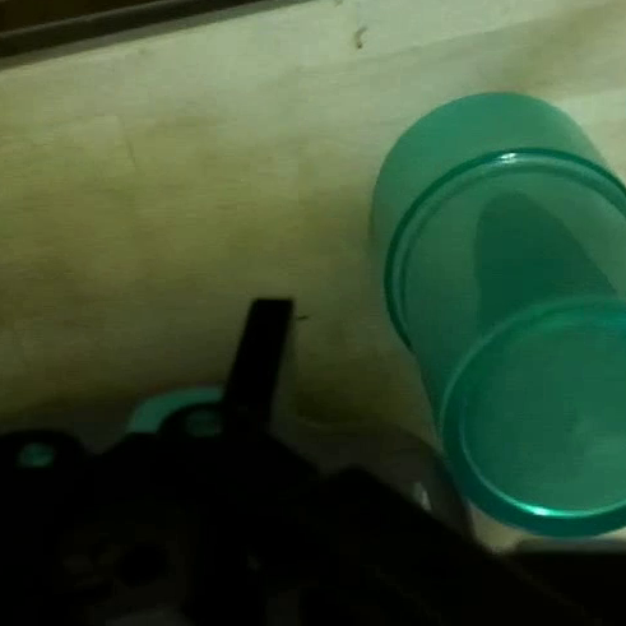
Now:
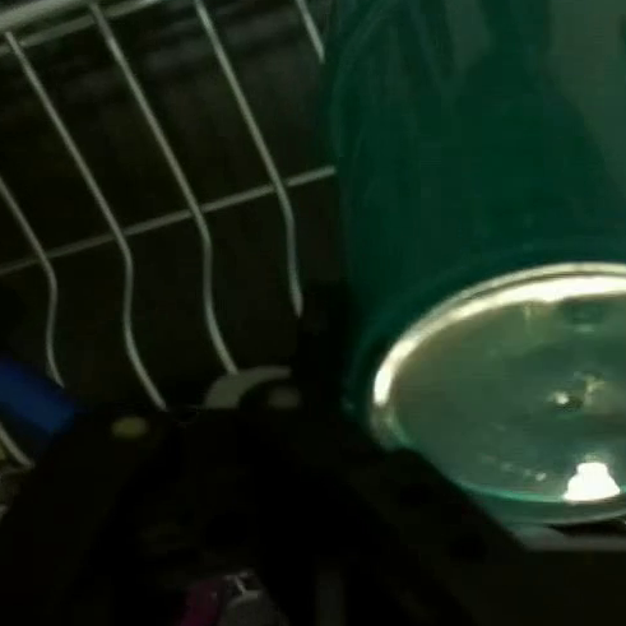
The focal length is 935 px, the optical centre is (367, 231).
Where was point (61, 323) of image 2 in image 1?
out of view
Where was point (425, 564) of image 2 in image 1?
on the gripper
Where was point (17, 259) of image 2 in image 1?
out of view
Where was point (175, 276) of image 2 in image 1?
out of view
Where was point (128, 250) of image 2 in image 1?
out of view
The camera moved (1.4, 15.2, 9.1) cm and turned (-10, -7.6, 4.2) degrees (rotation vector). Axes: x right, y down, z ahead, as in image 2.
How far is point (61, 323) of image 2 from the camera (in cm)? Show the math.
Match in image 1: out of view, so can't triangulate
Estimated depth ≈ 34.7 cm
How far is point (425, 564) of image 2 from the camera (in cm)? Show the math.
Match in image 1: it moves with the camera, so can't triangulate
Estimated depth ≈ 8.4 cm
